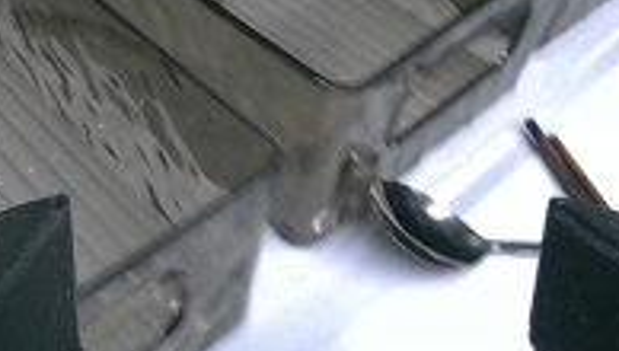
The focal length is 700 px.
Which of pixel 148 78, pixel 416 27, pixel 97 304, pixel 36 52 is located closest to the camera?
pixel 97 304

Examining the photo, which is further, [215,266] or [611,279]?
[215,266]

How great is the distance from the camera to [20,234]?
0.269 ft

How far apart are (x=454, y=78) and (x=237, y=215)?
139 millimetres

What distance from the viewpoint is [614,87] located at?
344 millimetres

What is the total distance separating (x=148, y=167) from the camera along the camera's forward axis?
0.236 metres

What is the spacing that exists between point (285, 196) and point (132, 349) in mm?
82

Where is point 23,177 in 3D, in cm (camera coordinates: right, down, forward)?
(-10.6, 0.1, 24.7)

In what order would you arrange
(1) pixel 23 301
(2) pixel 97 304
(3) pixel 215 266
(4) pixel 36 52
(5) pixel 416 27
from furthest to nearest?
(5) pixel 416 27
(4) pixel 36 52
(3) pixel 215 266
(2) pixel 97 304
(1) pixel 23 301

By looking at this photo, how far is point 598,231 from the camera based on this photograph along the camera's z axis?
0.089 m

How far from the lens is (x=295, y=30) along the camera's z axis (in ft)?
1.093

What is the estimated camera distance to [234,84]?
0.727 ft

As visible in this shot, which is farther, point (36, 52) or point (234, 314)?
point (36, 52)

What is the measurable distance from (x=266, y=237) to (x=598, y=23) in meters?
0.232

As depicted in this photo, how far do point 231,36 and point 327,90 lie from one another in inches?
1.44

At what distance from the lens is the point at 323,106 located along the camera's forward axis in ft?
0.650

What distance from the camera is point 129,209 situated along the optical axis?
9.71 inches

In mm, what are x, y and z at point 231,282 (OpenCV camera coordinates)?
(-23, 30, 195)

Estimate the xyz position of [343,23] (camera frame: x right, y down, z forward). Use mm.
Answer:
(15, -73, 342)

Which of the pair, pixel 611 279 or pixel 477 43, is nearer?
pixel 611 279

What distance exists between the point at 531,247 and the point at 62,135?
18.5cm

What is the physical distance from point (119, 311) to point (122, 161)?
10.3 centimetres

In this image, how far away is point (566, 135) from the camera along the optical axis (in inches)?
12.41
